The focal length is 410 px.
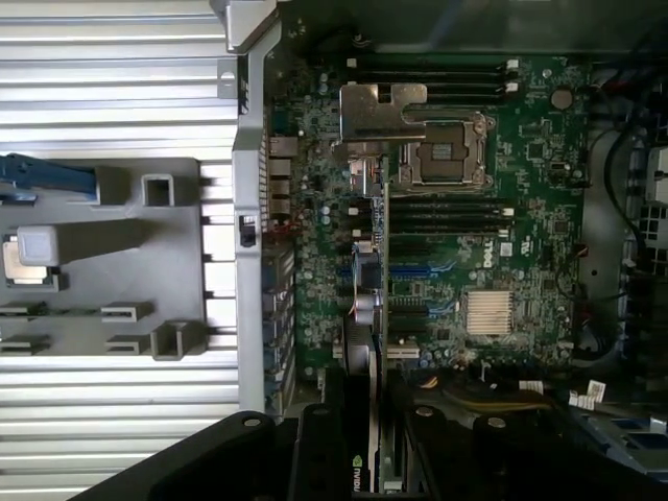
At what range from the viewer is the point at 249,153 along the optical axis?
0.822 ft

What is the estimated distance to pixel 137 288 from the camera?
0.429 metres

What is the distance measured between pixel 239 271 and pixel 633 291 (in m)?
0.347

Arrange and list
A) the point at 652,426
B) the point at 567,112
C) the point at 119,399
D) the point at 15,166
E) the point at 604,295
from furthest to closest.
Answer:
1. the point at 119,399
2. the point at 604,295
3. the point at 567,112
4. the point at 652,426
5. the point at 15,166

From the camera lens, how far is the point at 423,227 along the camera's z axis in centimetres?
40.3

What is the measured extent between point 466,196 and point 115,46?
1.235 ft

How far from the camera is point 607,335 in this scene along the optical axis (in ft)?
1.358

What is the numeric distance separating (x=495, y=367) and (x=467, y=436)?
1.142 ft

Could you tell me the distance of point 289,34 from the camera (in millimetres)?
302

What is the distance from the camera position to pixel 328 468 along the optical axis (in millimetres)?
86

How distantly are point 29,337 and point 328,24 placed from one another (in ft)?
1.397

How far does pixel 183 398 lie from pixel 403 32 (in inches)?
16.80

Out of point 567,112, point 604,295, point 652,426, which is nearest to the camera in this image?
point 652,426

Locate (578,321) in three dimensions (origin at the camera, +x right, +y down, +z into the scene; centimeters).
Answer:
(24.8, 6.8, 41.5)

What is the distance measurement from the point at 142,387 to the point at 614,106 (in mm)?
566

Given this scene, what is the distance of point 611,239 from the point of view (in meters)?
0.420

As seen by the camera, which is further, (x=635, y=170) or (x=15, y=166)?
(x=635, y=170)

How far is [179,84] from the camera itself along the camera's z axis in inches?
16.09

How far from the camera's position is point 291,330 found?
39.7cm

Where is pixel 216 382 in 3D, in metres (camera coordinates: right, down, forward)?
(-0.129, 0.139, 0.448)

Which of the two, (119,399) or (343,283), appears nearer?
(343,283)

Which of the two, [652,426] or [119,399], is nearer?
[652,426]

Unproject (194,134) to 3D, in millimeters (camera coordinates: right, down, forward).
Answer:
(-141, -122, 415)
